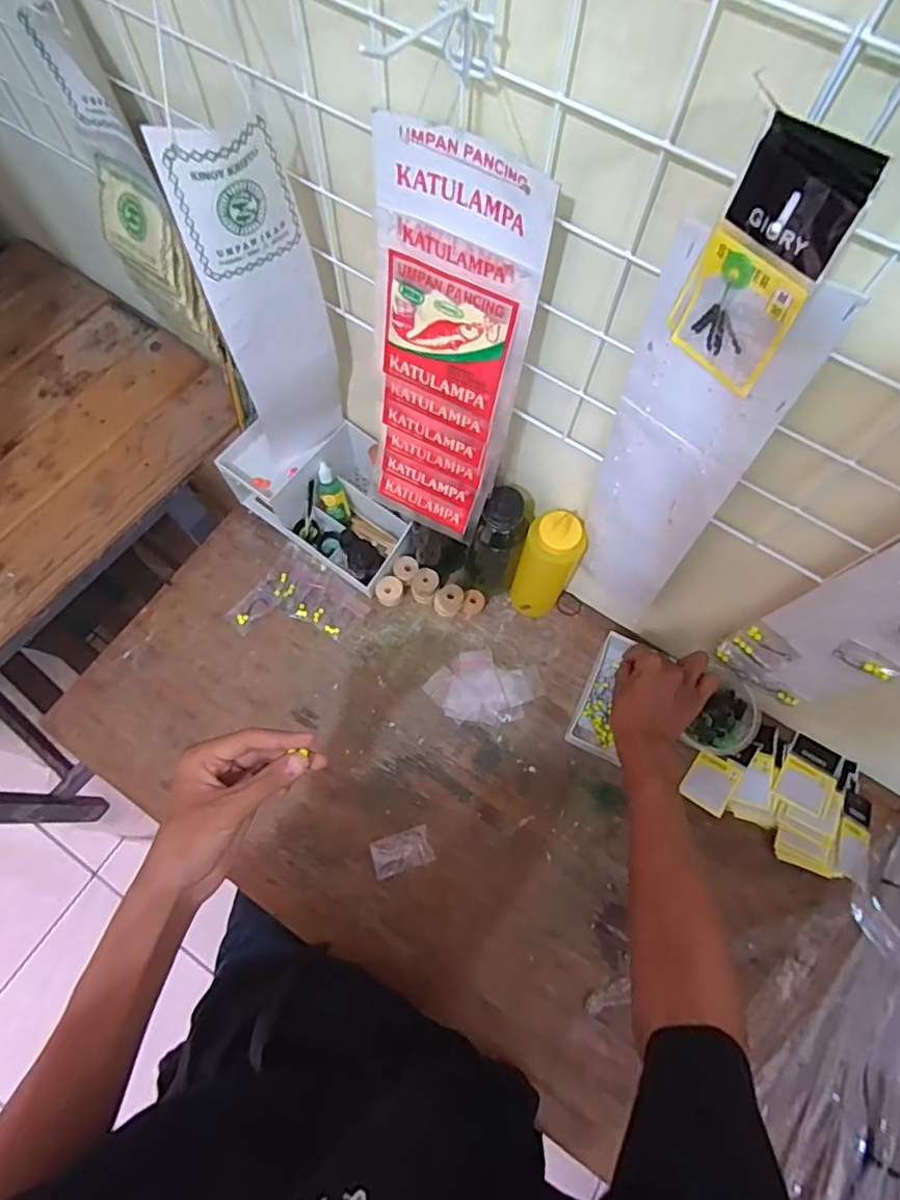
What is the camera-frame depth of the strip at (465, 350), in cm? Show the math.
Edges: (456, 130), (462, 539)
Physical size across the line of sight ≈ 32.6 cm
Apparent size = √((462 - 456)² + (539 - 130)²) = 409 px
Focal length ≈ 590 px
Depth = focal length × physical size / apparent size = 590 × 32.6 / 409 = 47.0 cm
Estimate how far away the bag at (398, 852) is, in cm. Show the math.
Edges: (371, 862), (431, 843)
Physical size across the line of sight ≈ 6.9 cm
Apparent size = √((431 - 371)² + (862 - 843)²) = 63 px
Depth = focal length × physical size / apparent size = 590 × 6.9 / 63 = 64.6 cm
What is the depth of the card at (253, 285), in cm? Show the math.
Edges: (200, 128), (323, 440)
Physical size across the line of sight ≈ 31.2 cm
Apparent size = √((323 - 200)² + (440 - 128)²) = 335 px
Depth = focal length × physical size / apparent size = 590 × 31.2 / 335 = 54.9 cm
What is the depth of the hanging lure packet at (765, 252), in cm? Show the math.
Edges: (834, 133), (707, 372)
Physical size across the line of sight ≈ 11.6 cm
Apparent size = √((834 - 707)² + (372 - 133)²) = 271 px
Depth = focal length × physical size / apparent size = 590 × 11.6 / 271 = 25.3 cm
